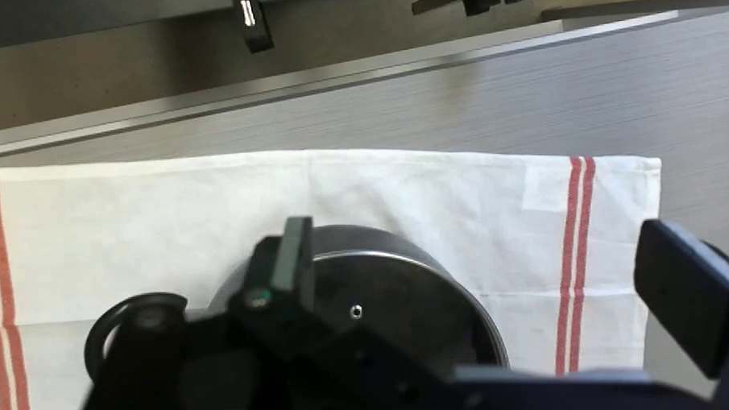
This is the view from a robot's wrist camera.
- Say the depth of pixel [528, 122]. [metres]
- It's roughly 0.539 m from the lens.
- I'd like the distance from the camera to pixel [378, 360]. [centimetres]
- It's roughly 9.4 cm from the lens.
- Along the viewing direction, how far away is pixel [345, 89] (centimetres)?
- 51.4 cm from the camera.
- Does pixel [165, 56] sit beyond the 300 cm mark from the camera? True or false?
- False
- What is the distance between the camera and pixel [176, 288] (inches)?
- It's roughly 21.2 in from the lens.
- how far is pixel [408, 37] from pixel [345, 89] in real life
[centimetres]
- Best guess: 96.8 cm.
